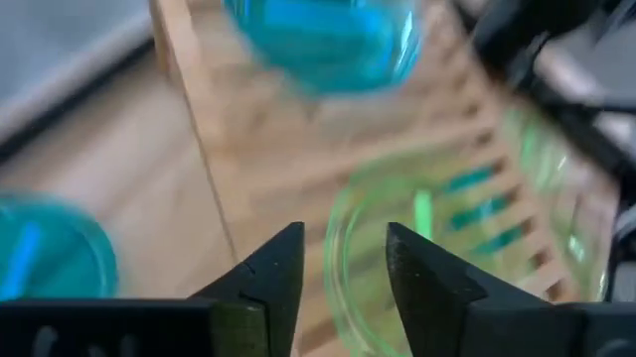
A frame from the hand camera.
[request] need distance point x=174, y=30 to point x=618, y=327
Options: 7.4 centimeters | 24.3 centimeters | 13.4 centimeters | 4.1 centimeters
[reply] 24.3 centimeters
[request] How far away from the viewer does point x=568, y=220 sit?
Options: 89.3 centimeters | 33.8 centimeters | 145.1 centimeters | 54.9 centimeters
[reply] 54.9 centimeters
[request] Depth of point x=618, y=327 from the viewer?
Options: 6.6 centimeters | 3.6 centimeters
[reply] 3.6 centimeters
[request] Please tell me the depth of point x=152, y=265 as seen from the camera.
Options: 16.1 centimeters | 31.3 centimeters
[reply] 31.3 centimeters
